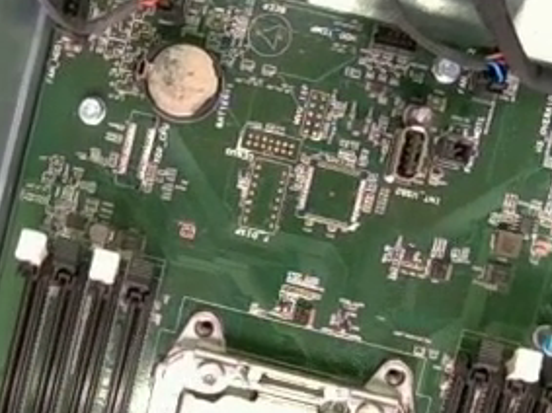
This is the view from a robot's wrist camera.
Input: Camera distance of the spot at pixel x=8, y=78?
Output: From the lens, the spot at pixel x=8, y=78 is about 8.0in away.
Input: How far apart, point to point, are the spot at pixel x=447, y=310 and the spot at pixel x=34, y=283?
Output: The spot at pixel x=447, y=310 and the spot at pixel x=34, y=283 are 4.6in apart.
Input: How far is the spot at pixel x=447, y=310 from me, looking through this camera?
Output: The photo places the spot at pixel x=447, y=310 at a depth of 8.7in.
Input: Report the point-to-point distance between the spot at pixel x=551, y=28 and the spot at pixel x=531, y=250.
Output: The Euclidean distance from the spot at pixel x=551, y=28 to the spot at pixel x=531, y=250 measures 2.6in.
